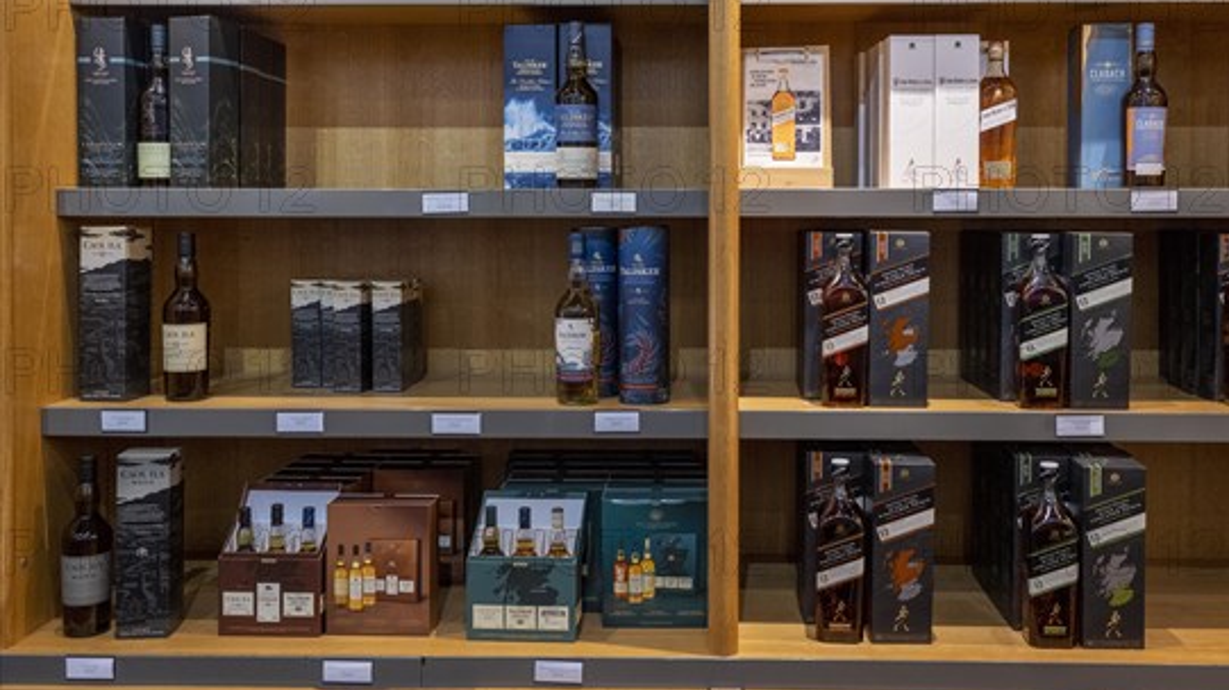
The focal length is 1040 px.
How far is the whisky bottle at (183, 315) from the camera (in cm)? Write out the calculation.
Endpoints: (187, 231), (187, 401)
Actual size ≈ 36.4 cm
Apparent size = 401 − 231 = 170 px
Distance = focal length × actual size / apparent size = 1040 × 36.4 / 170 = 222.7 cm
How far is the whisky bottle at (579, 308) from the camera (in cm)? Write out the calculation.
Endpoints: (577, 232), (576, 404)
Actual size ≈ 36.7 cm
Apparent size = √((577 − 576)² + (404 − 232)²) = 172 px
Distance = focal length × actual size / apparent size = 1040 × 36.7 / 172 = 221.9 cm
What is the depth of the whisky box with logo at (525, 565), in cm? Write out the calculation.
Endpoints: (525, 493), (526, 640)
Actual size ≈ 30.2 cm
Apparent size = √((526 − 525)² + (640 − 493)²) = 147 px
Distance = focal length × actual size / apparent size = 1040 × 30.2 / 147 = 213.7 cm
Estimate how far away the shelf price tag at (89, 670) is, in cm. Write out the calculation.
Endpoints: (64, 668), (115, 669)
Actual size ≈ 10.3 cm
Apparent size = √((115 − 64)² + (669 − 668)²) = 51 px
Distance = focal length × actual size / apparent size = 1040 × 10.3 / 51 = 210.0 cm
